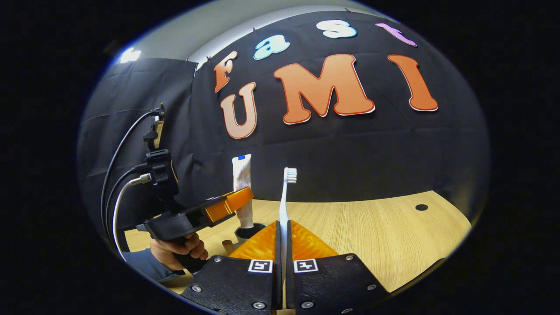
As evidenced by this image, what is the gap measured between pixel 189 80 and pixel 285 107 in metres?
0.92

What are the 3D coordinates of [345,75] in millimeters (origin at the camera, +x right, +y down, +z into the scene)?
(209, -330, 350)

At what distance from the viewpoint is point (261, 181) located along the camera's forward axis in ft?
2.15

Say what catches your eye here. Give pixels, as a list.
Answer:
- toothbrush (285, 197)
- cup (250, 231)
- toothpaste (242, 186)

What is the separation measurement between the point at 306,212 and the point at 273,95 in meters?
0.53

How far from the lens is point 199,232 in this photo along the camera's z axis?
34.9cm

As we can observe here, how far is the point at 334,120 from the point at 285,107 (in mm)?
195

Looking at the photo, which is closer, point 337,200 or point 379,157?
point 379,157

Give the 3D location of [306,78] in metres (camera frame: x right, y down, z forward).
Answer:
(0.085, -0.340, 0.422)

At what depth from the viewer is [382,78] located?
11.45 inches

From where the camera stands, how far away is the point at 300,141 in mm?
510

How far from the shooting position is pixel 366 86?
1.086 feet

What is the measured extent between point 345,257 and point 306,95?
0.51m

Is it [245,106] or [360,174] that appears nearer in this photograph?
[360,174]

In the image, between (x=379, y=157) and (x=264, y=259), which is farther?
(x=379, y=157)

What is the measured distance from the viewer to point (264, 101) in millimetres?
543

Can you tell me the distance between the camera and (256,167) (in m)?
0.65

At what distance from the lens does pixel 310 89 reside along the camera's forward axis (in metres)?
0.43
